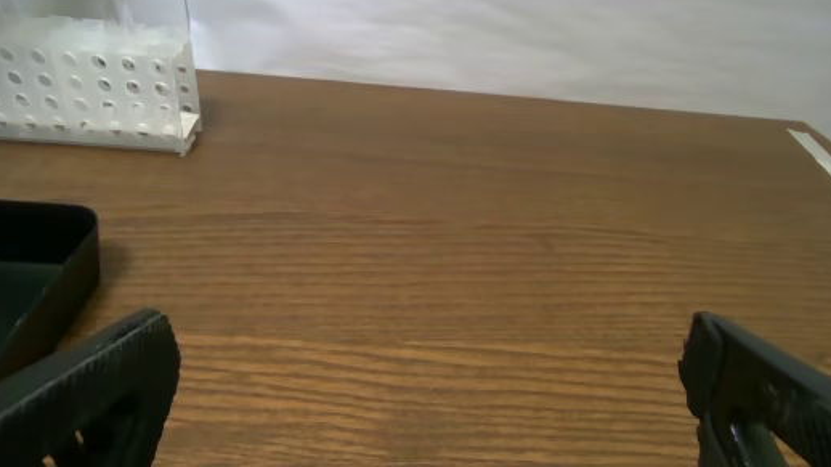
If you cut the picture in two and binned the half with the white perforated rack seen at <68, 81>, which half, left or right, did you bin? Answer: left
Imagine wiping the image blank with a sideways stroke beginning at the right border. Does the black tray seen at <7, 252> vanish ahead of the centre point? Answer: no
